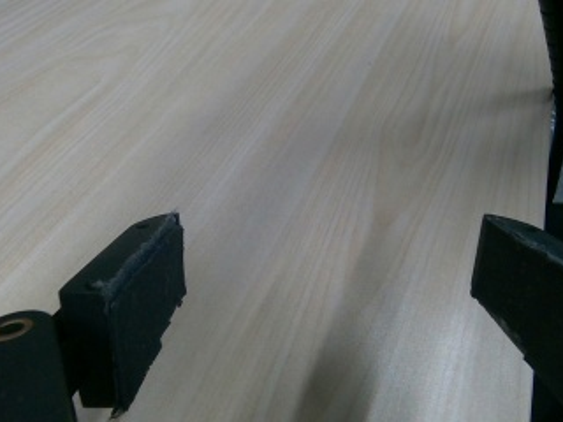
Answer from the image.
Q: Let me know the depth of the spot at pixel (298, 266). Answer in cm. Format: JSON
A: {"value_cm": 15.2}
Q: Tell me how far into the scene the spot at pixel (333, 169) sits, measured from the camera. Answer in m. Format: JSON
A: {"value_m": 0.180}
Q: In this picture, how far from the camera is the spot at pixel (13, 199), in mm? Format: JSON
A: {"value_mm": 161}
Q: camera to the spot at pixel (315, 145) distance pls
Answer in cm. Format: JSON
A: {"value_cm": 18.7}
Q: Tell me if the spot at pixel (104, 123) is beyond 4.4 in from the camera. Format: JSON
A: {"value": true}
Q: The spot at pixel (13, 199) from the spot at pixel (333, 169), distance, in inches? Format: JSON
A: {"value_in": 5.4}
